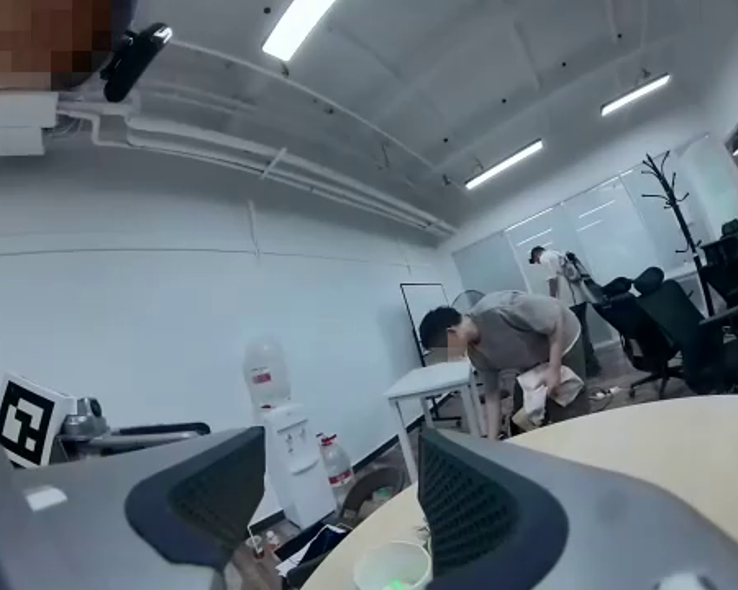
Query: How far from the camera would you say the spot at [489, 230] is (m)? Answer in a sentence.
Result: The depth of the spot at [489, 230] is 4.300 metres.
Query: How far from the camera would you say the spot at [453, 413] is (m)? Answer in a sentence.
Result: The depth of the spot at [453, 413] is 2.806 metres.
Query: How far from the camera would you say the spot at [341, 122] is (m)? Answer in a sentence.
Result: The depth of the spot at [341, 122] is 2.729 metres.
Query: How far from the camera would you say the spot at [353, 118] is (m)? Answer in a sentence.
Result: The depth of the spot at [353, 118] is 2.732 metres.
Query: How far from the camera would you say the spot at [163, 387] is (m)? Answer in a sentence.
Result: The depth of the spot at [163, 387] is 1.212 metres.
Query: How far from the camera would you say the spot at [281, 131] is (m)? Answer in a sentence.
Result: The depth of the spot at [281, 131] is 2.466 metres.
